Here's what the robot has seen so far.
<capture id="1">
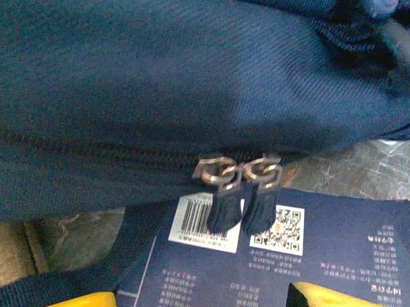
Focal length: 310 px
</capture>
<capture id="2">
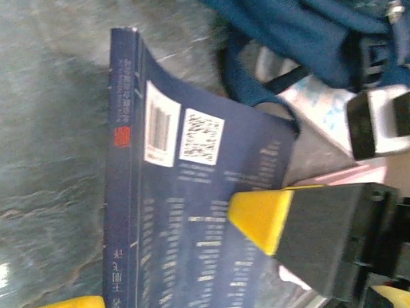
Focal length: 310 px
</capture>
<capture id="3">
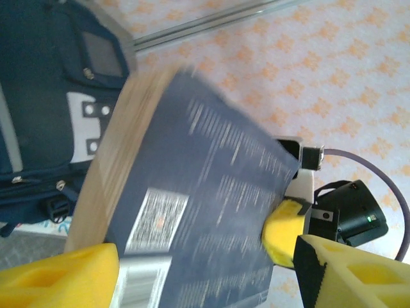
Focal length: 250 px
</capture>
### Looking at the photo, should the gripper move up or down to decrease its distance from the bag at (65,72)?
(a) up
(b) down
(a) up

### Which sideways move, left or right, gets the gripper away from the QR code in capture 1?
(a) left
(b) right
(a) left

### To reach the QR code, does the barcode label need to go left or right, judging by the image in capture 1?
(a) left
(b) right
(b) right

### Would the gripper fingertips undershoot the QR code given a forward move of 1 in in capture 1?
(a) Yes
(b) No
(a) Yes

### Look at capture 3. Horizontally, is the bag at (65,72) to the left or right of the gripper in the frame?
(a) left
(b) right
(a) left

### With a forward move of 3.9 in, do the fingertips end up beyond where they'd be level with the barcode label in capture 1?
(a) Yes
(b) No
(a) Yes

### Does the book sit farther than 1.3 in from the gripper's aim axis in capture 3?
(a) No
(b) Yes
(a) No

